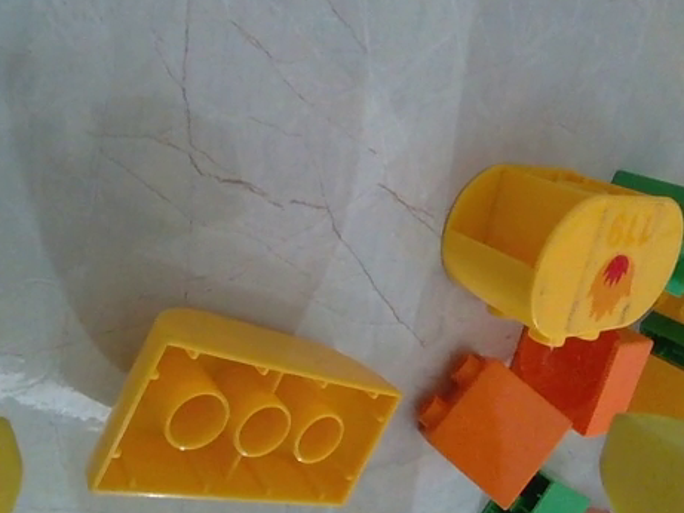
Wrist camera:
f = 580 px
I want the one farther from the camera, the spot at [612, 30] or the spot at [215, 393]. The spot at [612, 30].
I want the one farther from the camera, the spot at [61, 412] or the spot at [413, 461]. The spot at [413, 461].
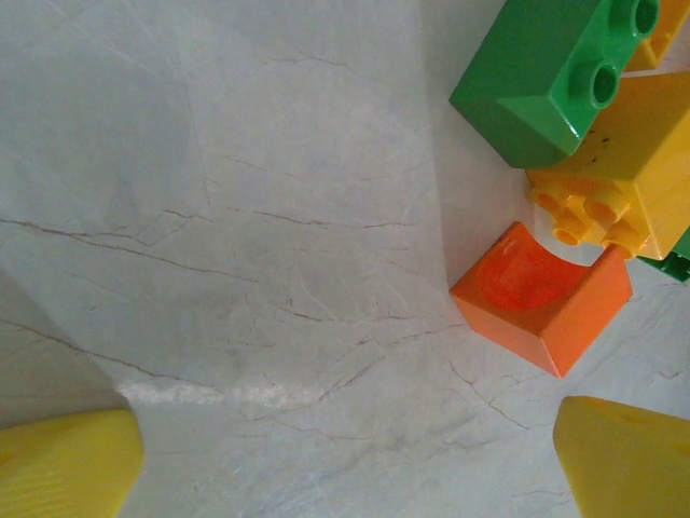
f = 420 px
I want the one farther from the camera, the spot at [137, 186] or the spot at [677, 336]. The spot at [677, 336].
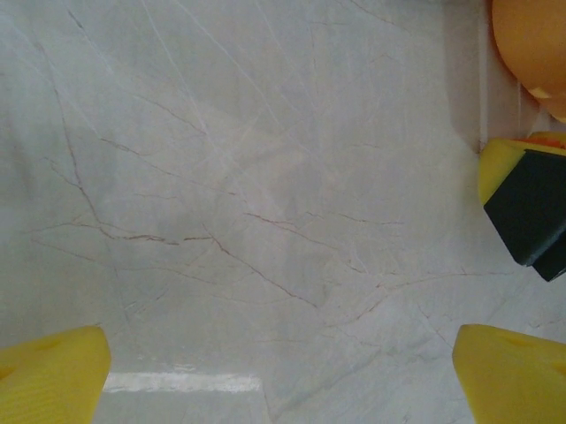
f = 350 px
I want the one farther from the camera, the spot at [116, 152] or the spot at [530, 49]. The spot at [530, 49].
